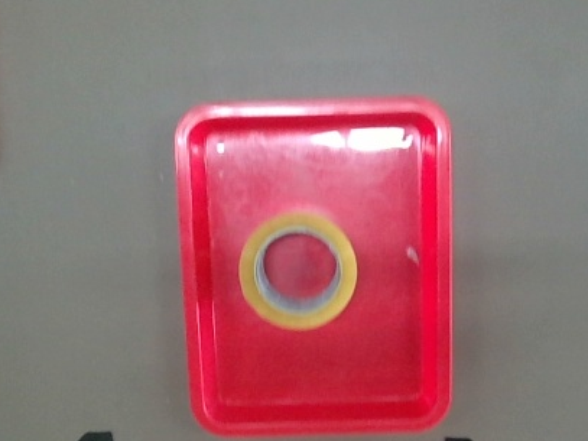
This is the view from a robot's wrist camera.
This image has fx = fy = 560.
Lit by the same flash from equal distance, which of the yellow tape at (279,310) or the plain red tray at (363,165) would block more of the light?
the plain red tray
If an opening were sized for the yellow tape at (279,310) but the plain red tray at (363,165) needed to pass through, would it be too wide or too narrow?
too narrow
